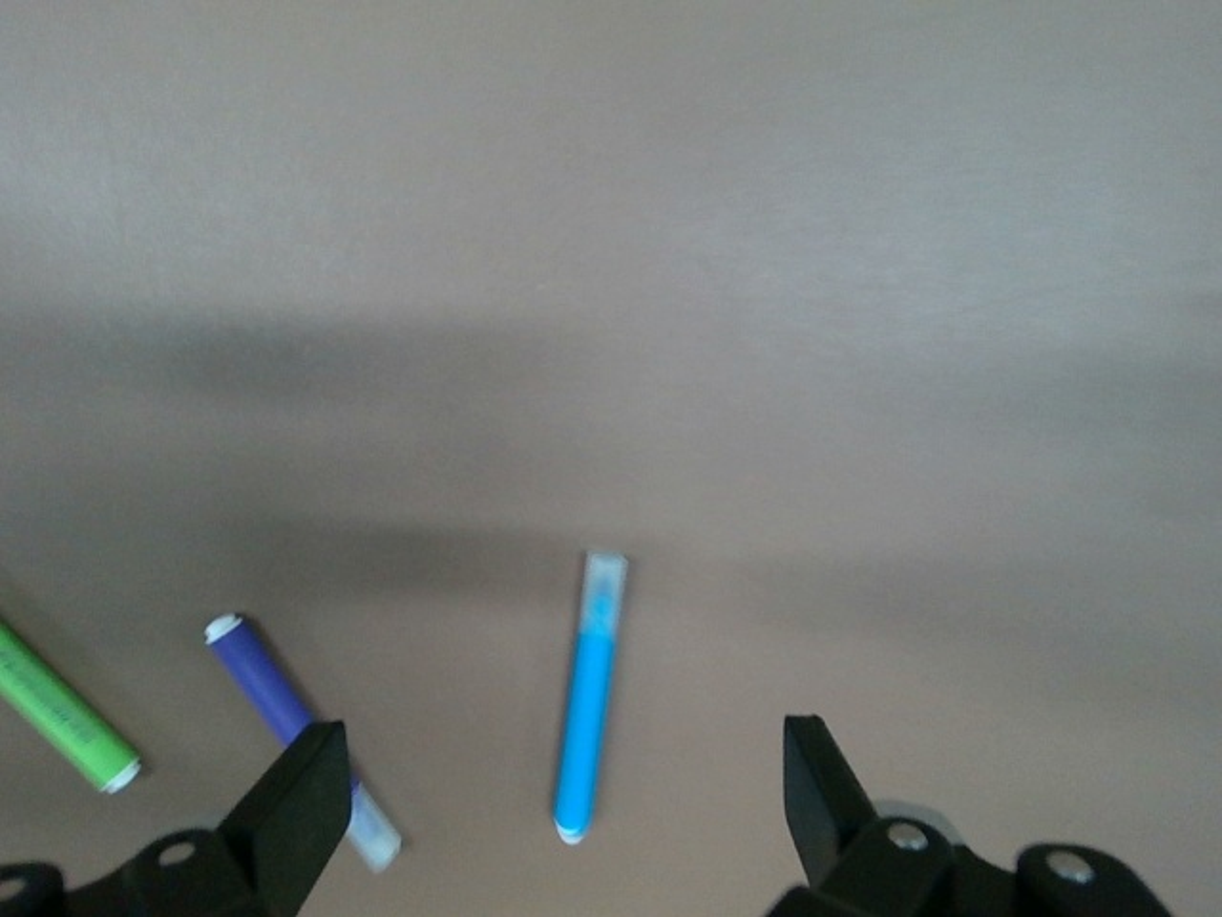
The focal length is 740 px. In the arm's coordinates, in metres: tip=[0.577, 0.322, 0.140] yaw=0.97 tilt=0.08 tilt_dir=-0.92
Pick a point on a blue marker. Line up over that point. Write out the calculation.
Blue marker: pixel (604, 568)
Where the gripper would land: (594, 536)
Error right in the picture: about 0.004 m
Error up in the picture: about -0.013 m
Picture right, in the arm's axes = (cos(yaw), sin(yaw)) = (cos(0.97), sin(0.97)) = (0.565, 0.825)
Picture up, in the arm's axes = (-sin(yaw), cos(yaw)) = (-0.825, 0.565)
Move = error right * picture right + error up * picture up = 0.004 * (0.565, 0.825) + (-0.013) * (-0.825, 0.565) = (0.013, -0.004) m
Goal = tip + move = (0.577, 0.322) + (0.013, -0.004) = (0.590, 0.318) m
Length of the move = sqrt(0.013^2 + (-0.004)^2) = 0.014 m
Lined up before the move (within 0.02 m)? 0.014 < 0.02, so yes
